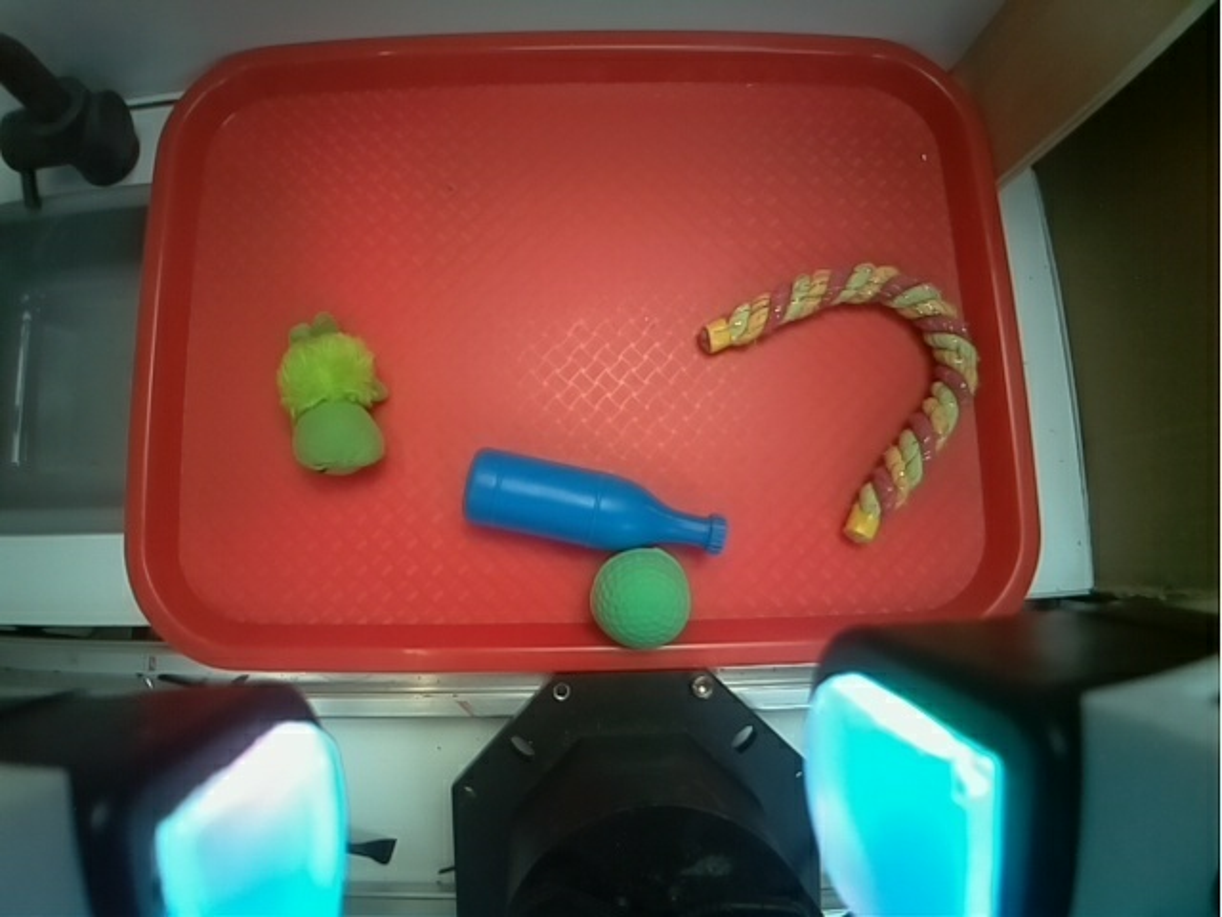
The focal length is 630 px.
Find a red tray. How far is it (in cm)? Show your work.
Pixel: (573, 191)
Opposite edges: (138, 353), (1020, 353)
Span in pixels = 1020 - 138 = 882 px
True span ≈ 39.4 cm
Depth = focal length * true span / span in pixels = 630 * 39.4 / 882 = 28.1 cm
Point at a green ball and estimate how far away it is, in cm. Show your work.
Pixel: (640, 597)
Opposite edges: (590, 598), (692, 598)
Span in pixels = 692 - 590 = 102 px
True span ≈ 4.0 cm
Depth = focal length * true span / span in pixels = 630 * 4.0 / 102 = 24.7 cm
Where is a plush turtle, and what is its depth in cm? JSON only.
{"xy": [331, 398], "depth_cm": 25.3}
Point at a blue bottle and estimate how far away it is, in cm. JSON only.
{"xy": [585, 505], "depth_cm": 25.0}
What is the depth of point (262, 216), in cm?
28.9
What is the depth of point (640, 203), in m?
0.289
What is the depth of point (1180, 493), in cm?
23.4
